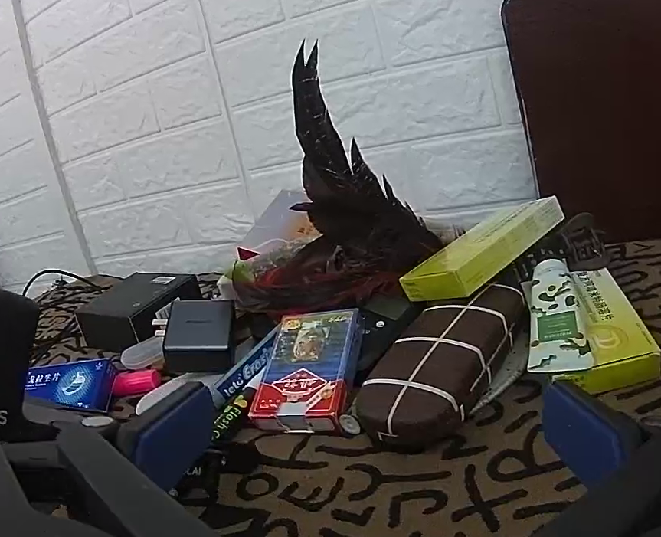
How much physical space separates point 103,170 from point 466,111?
1.620 ft

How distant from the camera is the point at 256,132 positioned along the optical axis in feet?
2.022

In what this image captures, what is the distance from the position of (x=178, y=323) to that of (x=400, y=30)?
334 mm

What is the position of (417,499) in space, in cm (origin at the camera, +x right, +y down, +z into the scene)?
(4.1, 11.3, 26.3)

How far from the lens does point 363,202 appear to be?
403 millimetres

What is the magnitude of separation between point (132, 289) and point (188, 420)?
492 millimetres

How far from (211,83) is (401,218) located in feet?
1.060

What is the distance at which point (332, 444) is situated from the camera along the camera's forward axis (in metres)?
0.322

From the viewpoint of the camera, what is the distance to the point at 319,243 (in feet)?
1.429

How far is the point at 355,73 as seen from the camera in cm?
54.6

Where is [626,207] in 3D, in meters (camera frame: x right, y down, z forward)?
(0.267, -0.055, 0.469)

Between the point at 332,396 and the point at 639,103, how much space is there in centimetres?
35.4

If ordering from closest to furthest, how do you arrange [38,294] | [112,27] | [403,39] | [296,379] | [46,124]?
1. [296,379]
2. [403,39]
3. [112,27]
4. [46,124]
5. [38,294]

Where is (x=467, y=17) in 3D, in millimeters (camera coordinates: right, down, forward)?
(122, -230, 479)

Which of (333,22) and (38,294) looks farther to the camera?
(38,294)

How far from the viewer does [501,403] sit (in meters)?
0.315

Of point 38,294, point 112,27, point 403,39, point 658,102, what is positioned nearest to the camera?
point 658,102

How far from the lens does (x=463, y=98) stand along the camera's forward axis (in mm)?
512

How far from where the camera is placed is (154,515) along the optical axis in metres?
0.067

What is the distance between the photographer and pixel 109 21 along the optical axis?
25.26 inches

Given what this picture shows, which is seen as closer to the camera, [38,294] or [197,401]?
[197,401]

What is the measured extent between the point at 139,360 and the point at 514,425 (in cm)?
31.4

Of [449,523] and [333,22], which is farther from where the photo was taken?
[333,22]
